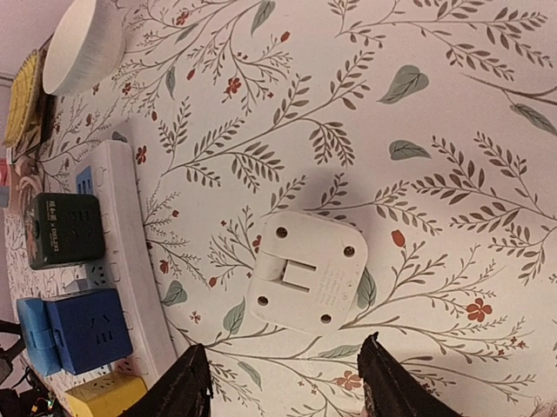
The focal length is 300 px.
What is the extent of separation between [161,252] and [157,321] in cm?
5.9

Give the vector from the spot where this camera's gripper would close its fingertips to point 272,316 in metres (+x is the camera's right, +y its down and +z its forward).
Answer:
(-0.005, 0.008, 0.063)

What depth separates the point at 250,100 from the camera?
0.633 ft

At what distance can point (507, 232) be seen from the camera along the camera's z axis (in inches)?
4.95

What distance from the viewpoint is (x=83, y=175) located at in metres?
0.238

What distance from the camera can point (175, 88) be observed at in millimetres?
225

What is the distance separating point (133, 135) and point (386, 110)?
21.8cm

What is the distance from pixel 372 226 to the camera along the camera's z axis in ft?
0.523

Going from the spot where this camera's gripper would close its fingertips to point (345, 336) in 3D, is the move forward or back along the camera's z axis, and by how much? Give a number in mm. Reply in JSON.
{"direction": "forward", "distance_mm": 72}

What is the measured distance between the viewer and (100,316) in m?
0.193

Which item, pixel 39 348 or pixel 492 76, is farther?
pixel 39 348

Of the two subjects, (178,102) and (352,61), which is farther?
(178,102)

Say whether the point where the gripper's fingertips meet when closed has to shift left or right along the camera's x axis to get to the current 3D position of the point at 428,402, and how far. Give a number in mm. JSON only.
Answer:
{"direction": "right", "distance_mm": 34}

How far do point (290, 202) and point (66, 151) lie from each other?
0.327 meters

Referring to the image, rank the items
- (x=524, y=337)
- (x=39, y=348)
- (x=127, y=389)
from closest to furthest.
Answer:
(x=524, y=337)
(x=39, y=348)
(x=127, y=389)

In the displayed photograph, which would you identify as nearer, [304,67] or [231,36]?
[304,67]

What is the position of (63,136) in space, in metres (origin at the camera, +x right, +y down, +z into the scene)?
(-0.295, -0.096, 0.325)

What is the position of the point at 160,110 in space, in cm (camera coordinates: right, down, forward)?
(-10.2, -8.2, 23.2)

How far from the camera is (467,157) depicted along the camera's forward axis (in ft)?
0.444

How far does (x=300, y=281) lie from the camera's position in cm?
15.2

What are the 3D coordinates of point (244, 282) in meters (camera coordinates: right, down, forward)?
(-0.024, 0.051, 0.196)

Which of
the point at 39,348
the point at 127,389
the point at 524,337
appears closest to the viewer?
the point at 524,337

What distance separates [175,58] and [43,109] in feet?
0.951

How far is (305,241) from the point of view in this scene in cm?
15.0

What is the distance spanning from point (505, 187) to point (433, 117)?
55mm

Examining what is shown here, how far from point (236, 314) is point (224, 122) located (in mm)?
137

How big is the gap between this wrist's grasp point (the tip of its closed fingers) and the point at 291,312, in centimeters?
6.1
